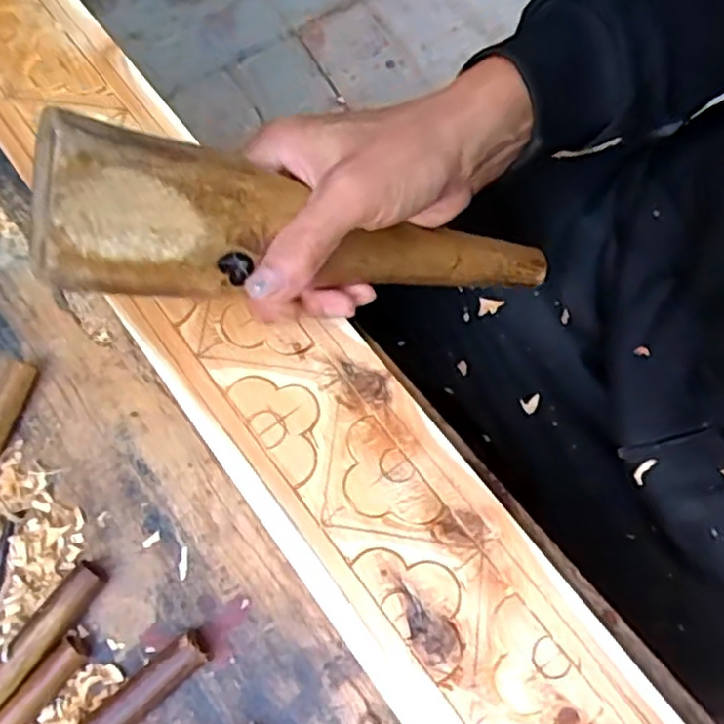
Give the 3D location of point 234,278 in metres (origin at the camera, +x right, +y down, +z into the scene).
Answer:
(-0.056, -0.037, 0.308)

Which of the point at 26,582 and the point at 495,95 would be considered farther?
the point at 26,582

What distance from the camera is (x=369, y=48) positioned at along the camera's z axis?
42.83 inches

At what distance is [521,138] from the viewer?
349 millimetres

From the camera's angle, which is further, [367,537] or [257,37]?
[257,37]

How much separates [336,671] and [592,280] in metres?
0.299

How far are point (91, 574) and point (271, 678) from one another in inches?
4.10

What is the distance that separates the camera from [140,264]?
11.19 inches

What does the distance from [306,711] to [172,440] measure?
156 mm

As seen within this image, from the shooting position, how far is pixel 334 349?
0.375 metres

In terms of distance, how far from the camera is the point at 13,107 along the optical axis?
0.445 meters

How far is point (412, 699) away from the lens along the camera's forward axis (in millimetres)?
316

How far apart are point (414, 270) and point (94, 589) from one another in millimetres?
228

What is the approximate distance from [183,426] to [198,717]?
0.482 feet

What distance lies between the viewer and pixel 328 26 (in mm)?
1093

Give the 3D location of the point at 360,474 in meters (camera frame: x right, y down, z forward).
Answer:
(-0.001, 0.056, 0.349)

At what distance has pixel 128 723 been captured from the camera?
0.333 metres

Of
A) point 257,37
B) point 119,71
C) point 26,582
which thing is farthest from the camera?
point 257,37

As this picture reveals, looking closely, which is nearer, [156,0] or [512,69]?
[512,69]

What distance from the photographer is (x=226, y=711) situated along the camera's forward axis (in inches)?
13.52

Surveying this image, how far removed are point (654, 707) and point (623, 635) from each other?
0.118 feet

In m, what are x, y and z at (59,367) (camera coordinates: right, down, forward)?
(-0.176, 0.003, 0.409)

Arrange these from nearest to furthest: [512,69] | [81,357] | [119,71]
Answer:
[512,69]
[81,357]
[119,71]
